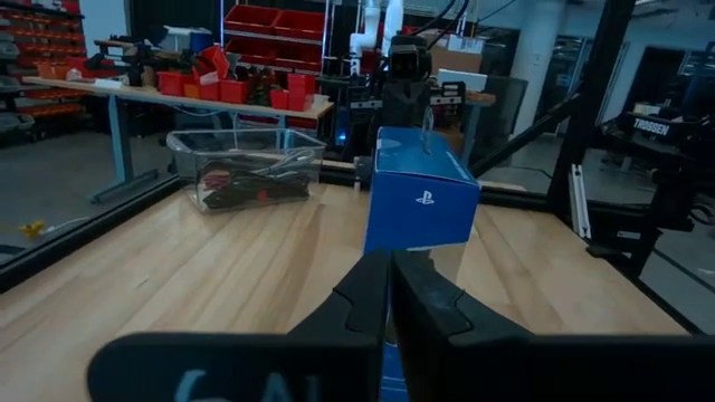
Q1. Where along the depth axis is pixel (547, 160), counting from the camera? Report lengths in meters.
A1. 3.9

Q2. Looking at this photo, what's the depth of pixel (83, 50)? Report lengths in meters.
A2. 4.2

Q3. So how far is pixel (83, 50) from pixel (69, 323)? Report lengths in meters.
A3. 5.3

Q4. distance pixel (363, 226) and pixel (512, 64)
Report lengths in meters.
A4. 5.2

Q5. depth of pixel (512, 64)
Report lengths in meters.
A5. 4.9

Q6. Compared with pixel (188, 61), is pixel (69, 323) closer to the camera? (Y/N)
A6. Y

